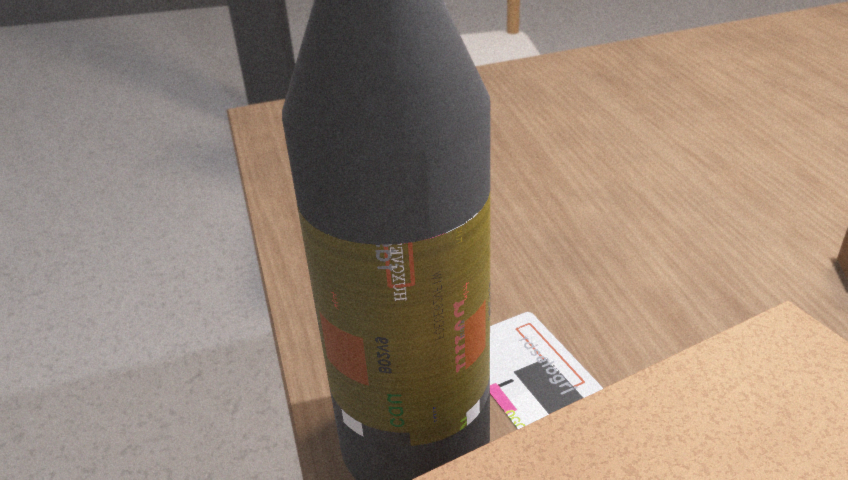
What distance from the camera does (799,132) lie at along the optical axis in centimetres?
61.7

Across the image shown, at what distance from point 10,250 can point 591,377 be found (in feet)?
6.21

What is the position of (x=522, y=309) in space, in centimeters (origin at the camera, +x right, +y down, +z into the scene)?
(6.0, 4.2, 46.2)

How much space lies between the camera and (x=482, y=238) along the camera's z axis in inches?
11.54

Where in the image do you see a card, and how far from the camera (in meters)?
(533,371), 0.419 meters

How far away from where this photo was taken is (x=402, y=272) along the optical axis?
0.909 ft

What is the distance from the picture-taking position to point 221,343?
161.4cm

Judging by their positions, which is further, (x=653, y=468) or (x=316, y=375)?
(x=316, y=375)

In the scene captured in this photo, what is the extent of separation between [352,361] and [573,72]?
49.8 centimetres

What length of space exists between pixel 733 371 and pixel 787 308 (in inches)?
2.16

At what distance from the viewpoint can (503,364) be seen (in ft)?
1.39

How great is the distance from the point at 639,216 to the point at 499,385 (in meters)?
0.19

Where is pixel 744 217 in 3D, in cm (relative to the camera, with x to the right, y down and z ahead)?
(22.1, -1.6, 52.7)

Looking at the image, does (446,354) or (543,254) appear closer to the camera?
(446,354)

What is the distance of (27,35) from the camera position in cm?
316.7

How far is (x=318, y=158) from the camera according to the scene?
25.7 cm

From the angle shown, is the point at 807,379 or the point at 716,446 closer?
the point at 716,446

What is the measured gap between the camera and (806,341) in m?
0.35
